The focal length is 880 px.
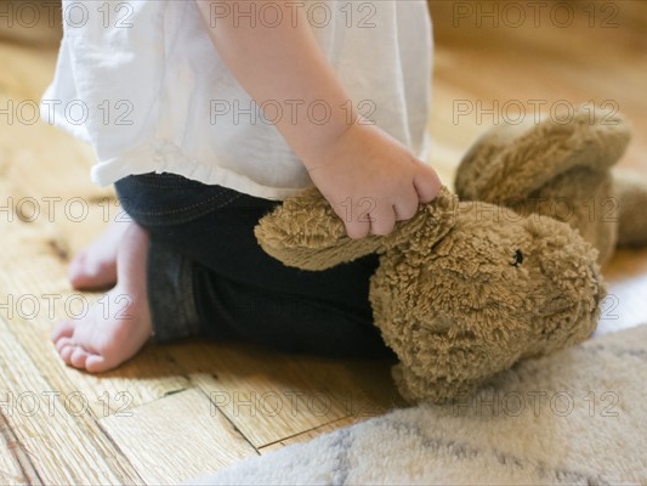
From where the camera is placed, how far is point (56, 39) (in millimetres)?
1615

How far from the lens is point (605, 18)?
180cm

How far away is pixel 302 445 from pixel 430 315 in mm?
137

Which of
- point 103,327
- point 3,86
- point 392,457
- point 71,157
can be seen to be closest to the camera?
point 392,457

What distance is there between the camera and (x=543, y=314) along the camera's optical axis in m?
0.67

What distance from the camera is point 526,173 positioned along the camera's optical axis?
2.59ft

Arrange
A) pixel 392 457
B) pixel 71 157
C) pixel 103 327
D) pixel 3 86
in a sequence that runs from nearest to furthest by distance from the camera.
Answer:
pixel 392 457
pixel 103 327
pixel 71 157
pixel 3 86

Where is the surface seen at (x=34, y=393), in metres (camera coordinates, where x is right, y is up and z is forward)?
(-0.24, -0.12, 0.72)

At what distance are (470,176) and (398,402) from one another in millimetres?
240

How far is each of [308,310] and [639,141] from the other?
0.68 meters

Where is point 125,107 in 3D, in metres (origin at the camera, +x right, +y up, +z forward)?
(-0.15, 0.10, 0.67)

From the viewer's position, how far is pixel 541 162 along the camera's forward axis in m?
0.79

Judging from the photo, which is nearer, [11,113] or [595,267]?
[595,267]

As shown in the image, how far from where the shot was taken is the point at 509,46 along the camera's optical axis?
1.67 meters

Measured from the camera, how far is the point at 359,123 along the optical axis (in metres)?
0.65

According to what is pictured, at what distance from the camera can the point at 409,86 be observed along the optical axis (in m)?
0.85

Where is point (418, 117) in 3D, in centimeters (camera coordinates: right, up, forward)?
(9, 12, 86)

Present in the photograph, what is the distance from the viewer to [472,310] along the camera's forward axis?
66 centimetres

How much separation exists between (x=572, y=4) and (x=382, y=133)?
1.36 meters

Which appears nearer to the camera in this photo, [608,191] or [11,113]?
[608,191]

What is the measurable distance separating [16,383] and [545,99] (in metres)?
0.98

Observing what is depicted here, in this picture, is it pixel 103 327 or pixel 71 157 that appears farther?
pixel 71 157

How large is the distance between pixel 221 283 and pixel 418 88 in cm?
27
